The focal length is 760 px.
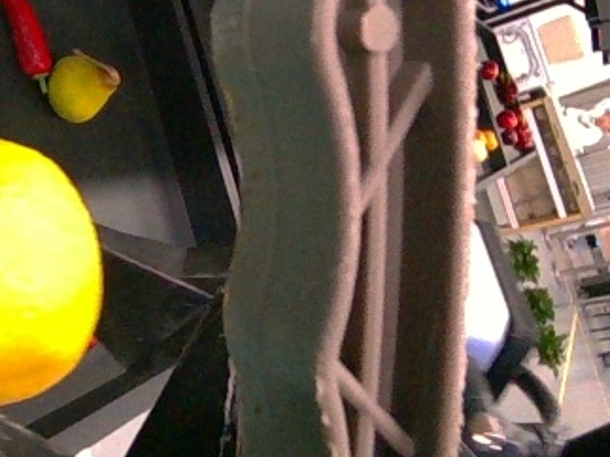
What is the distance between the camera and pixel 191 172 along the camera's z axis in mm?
945

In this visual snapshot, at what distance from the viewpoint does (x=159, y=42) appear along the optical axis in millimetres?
944

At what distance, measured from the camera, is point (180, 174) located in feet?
3.115

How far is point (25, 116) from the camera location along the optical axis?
2.350 ft

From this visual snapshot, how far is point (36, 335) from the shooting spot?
13.1 cm

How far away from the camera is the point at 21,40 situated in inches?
28.22

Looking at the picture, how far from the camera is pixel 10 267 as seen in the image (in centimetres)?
12.8
